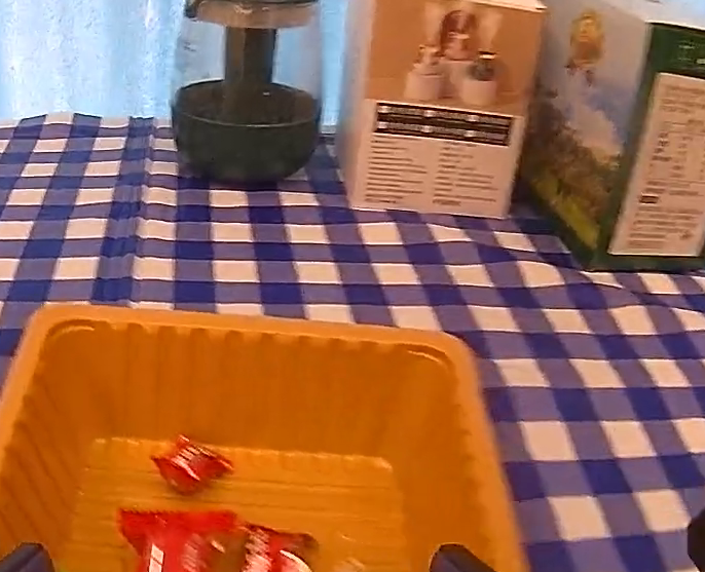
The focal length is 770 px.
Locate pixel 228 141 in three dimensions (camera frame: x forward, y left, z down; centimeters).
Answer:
(59.4, 9.6, -11.6)

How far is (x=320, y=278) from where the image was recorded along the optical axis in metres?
0.521

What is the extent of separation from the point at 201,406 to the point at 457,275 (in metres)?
0.241

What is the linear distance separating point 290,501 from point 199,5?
38.6 centimetres

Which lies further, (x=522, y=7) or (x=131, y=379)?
(x=522, y=7)

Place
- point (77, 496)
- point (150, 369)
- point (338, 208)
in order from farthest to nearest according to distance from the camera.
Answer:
point (338, 208) > point (150, 369) > point (77, 496)

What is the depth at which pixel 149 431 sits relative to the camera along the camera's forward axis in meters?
0.371

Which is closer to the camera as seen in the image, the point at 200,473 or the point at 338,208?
the point at 200,473

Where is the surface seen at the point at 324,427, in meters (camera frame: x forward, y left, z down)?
(0.380, 0.014, 0.071)

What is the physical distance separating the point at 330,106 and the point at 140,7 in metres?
0.297

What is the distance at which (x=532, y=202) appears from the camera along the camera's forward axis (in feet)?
2.166

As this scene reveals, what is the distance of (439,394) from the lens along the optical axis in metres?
0.366

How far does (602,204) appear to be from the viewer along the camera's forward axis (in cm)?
55.6

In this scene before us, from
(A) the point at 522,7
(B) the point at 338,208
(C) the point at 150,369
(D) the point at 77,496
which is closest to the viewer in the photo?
(D) the point at 77,496

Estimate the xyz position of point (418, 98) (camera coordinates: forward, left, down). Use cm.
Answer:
(57.2, -5.2, -14.3)

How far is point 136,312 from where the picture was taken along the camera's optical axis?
35.8cm

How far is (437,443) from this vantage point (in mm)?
353

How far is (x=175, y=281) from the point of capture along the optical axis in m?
0.493

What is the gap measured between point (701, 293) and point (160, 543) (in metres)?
0.475

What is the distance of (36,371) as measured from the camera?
12.46 inches

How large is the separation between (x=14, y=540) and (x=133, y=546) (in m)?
0.053

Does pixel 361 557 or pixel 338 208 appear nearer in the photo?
pixel 361 557

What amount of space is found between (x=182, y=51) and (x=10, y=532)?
426 mm
